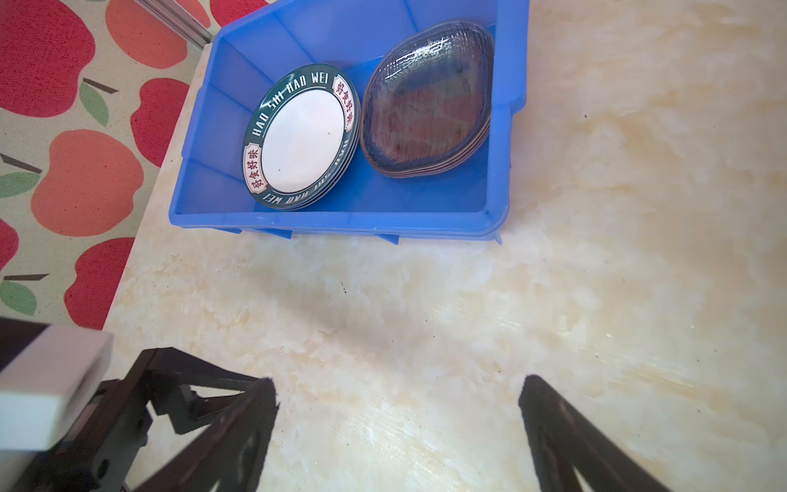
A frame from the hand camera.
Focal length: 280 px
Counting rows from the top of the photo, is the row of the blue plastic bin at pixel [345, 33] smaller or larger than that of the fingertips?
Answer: The row number is smaller for the blue plastic bin at pixel [345, 33].
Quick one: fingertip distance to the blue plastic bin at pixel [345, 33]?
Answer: About 35.9 centimetres straight-line.
